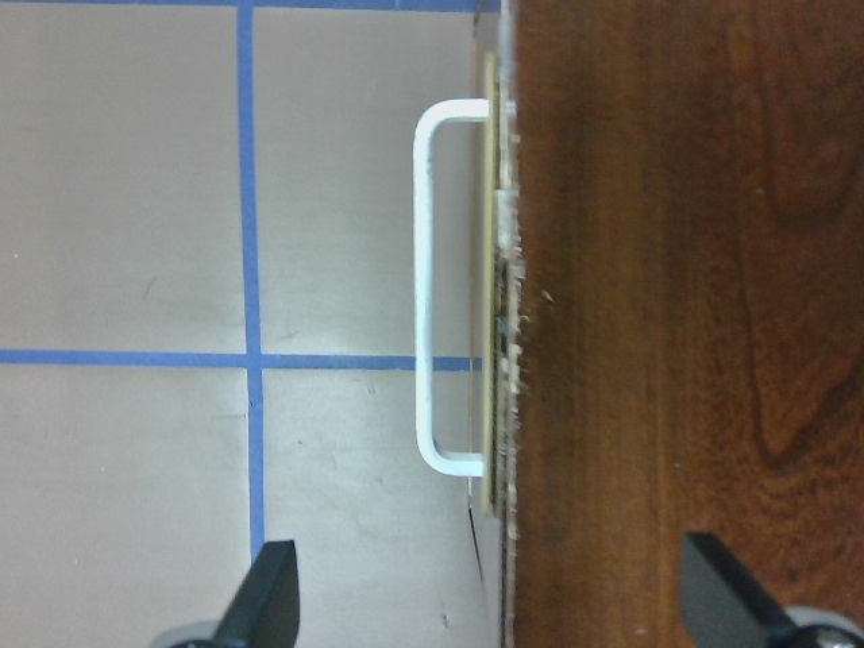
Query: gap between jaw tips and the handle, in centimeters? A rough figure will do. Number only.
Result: 17
